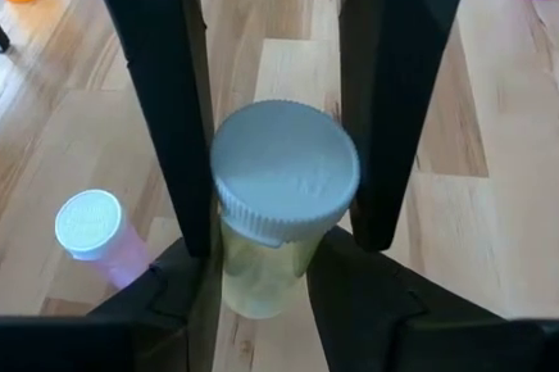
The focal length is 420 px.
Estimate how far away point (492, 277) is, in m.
0.189
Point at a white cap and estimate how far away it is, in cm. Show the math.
Pixel: (283, 191)
Edge pixels: (216, 185), (357, 156)
Size in the image = √((357 - 216)² + (185 - 156)²) = 144 px
Physical size ≈ 2.5 cm
Depth = focal length × physical size / size in the image = 420 × 2.5 / 144 = 7.3 cm
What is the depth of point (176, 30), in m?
0.065
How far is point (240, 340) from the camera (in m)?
0.186
